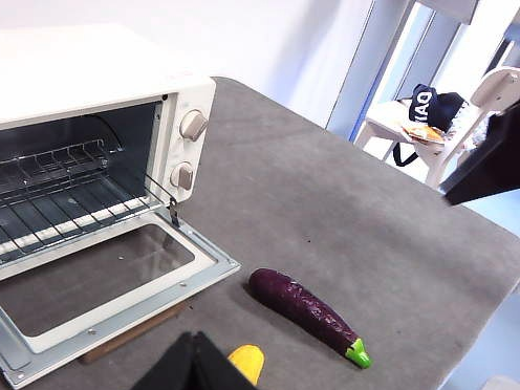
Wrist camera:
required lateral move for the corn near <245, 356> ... Right.
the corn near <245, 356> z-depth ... 478mm.
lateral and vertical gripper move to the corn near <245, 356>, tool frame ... 53mm to the right / 195mm down.
